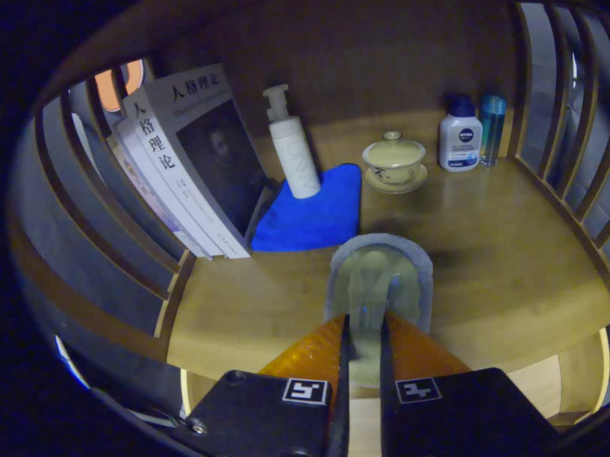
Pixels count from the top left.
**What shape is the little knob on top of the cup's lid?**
The knob on the lid is round.

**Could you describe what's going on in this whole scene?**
A gripper with orange and black fingers reaches toward a wooden shelf, where a pale object with a rounded grey rim sits in front of it. Farther back are some leaning books, a white pump bottle by a folded blue cloth, a lidded cup on a saucer, and two small bottles with blue tops. Curved wooden slats appear on both sides of the shelf.

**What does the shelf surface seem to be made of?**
Light-coloured wood

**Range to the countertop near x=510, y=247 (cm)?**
19.0cm

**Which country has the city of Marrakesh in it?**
Marrakesh is in Morocco.

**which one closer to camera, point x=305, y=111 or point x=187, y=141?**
point x=187, y=141

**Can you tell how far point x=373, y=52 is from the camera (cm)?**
21.8cm

